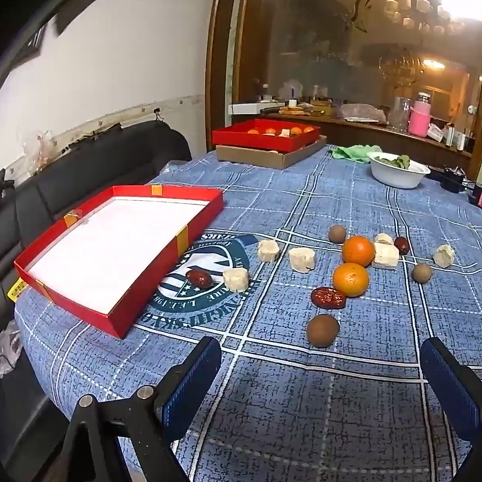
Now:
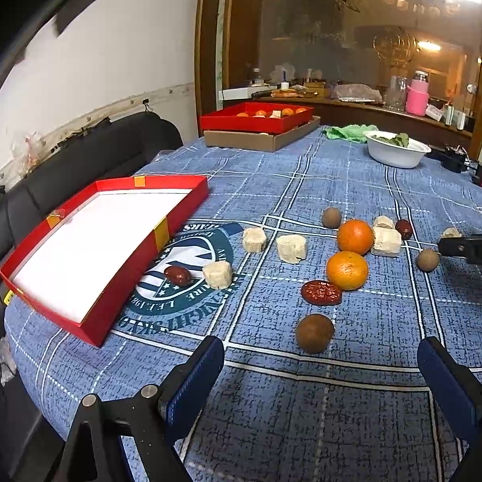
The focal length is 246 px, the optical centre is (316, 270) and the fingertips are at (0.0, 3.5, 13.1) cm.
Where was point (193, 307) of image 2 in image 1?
[214, 306]
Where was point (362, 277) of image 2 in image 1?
[363, 285]
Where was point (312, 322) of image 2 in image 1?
[320, 321]
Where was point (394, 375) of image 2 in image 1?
[390, 368]
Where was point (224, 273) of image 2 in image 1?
[242, 278]
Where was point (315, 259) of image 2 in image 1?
[322, 270]
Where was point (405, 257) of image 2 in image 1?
[402, 270]
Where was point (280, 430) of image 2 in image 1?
[293, 410]
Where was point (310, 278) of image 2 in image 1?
[318, 285]
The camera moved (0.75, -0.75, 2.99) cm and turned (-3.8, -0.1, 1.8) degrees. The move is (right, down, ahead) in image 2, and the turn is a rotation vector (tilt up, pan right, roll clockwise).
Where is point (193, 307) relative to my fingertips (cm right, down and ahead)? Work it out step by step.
In image 1: (214, 306)
Lens distortion: too large to triangulate
Estimated depth ≈ 17.7 cm
Right of the camera ≈ -9.8 cm
Down from the camera ≈ 2.9 cm
From the fingertips = (right, down, depth) - fingertips = (-9.8, 2.9, 17.7) - (0.0, 3.5, 13.1) = (-9.8, -0.6, 4.6) cm
Would the fingertips close on that exact spot? no
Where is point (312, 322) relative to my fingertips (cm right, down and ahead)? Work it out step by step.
In image 1: (320, 321)
Lens distortion: small
With the camera's turn undone = (320, 321) rotated by (3.8, 0.1, -1.8) degrees = (322, 304)
Shift in y = 304 - 322 = -18 px
Pixels from centre = 304 - 270 = 34 px
Depth = (focal length · move down - pixels from centre · move ahead) / shift = (246 · (-0.75) - 34 · 2.99) / (-18) = (-184.5 - 101.66) / (-18) = -286.16 / (-18) = 15.9 cm
Right of the camera = (x - centre x) · depth / focal length = (312 - 316) · 15.9 / 246 = -0.3 cm
Down from the camera = (y - centre y) · depth / focal length = (322 - 270) · 15.9 / 246 = 3.4 cm
From the fingertips = (right, down, depth) - fingertips = (-0.3, 3.4, 15.9) - (0.0, 3.5, 13.1) = (-0.3, -0.1, 2.8) cm
Would the fingertips close on that exact spot? no
